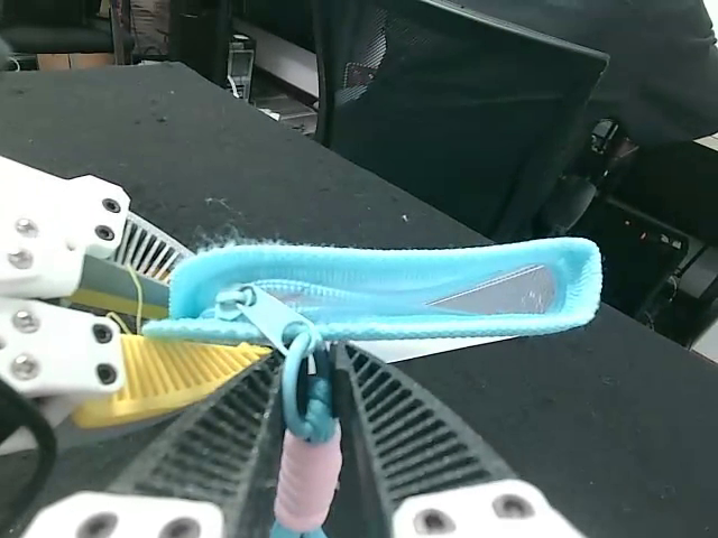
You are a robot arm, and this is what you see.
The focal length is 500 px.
The camera is separated from the dark office chair at pixel x=449, y=101 by 0.711m.
The scene depth at the pink bead at pixel x=306, y=476 is 0.133m.
When pixel x=236, y=123 and pixel x=95, y=395 are compared by distance to the camera, the closer is pixel x=95, y=395.
Pixel x=448, y=354 sits 0.348m from the camera.
From the viewpoint of this photo, pixel x=210, y=324 is 0.147m away.
